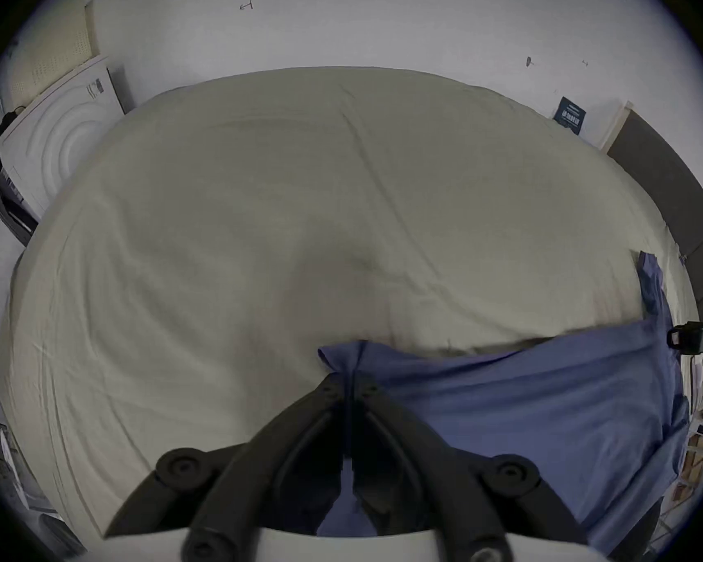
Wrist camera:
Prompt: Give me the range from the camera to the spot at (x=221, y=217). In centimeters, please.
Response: 16.0

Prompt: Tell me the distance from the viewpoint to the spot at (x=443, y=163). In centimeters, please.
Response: 20.7

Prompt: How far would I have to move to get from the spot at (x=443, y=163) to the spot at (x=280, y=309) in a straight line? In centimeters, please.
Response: 20.8

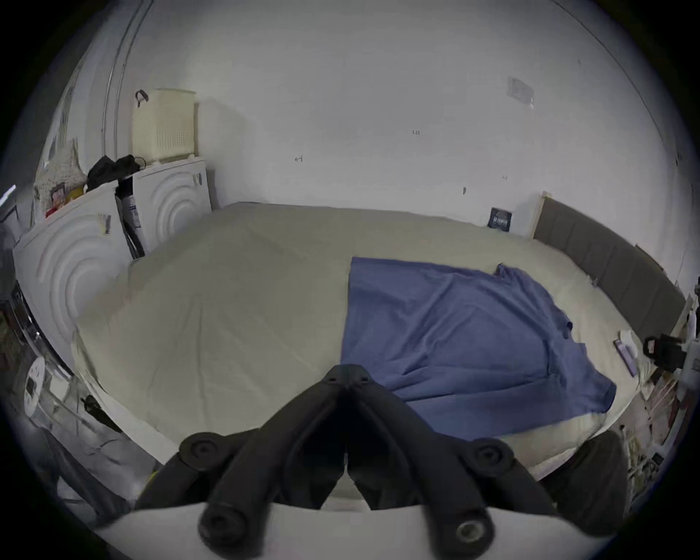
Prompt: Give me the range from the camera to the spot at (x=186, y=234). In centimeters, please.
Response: 70.8

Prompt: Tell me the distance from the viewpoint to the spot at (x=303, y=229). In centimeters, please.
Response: 73.1

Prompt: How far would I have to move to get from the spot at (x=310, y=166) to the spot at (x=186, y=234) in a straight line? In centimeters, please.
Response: 74.2

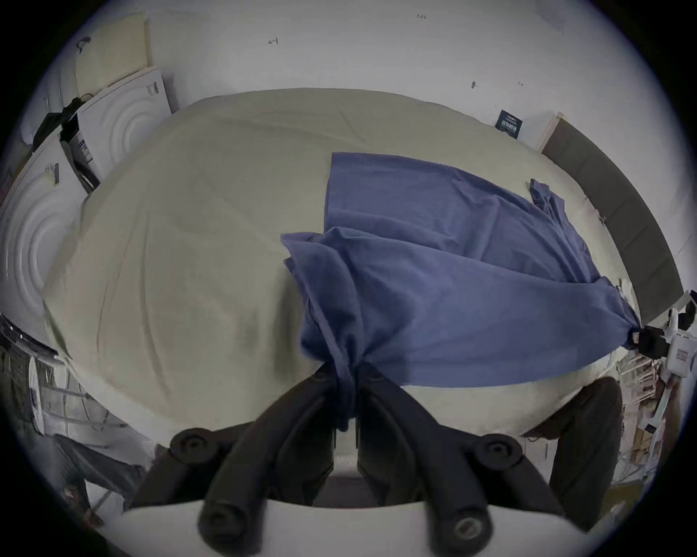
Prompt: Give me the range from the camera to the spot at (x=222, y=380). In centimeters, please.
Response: 13.3

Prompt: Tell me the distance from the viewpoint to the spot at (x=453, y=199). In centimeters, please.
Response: 25.1

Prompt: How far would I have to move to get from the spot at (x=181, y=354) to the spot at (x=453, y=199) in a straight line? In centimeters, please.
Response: 36.5

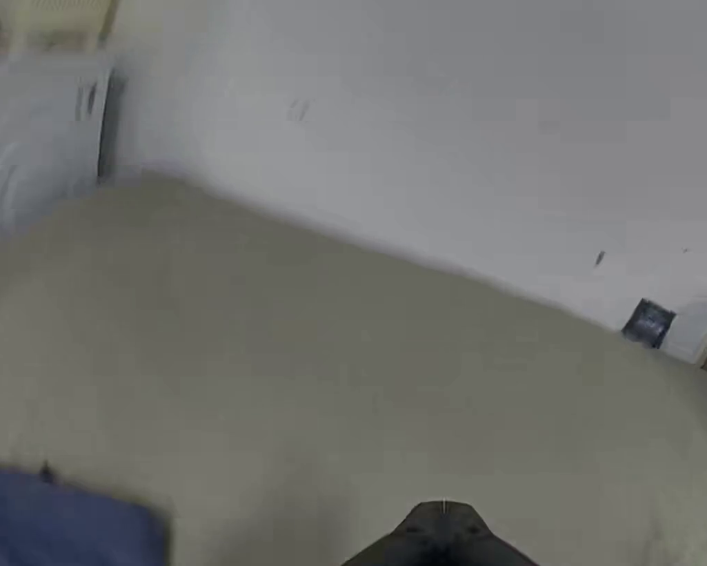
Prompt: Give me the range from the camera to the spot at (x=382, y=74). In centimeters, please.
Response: 95.4

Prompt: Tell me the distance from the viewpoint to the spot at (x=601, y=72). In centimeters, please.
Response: 81.7

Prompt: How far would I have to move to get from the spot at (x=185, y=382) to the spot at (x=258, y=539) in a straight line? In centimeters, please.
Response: 22.2

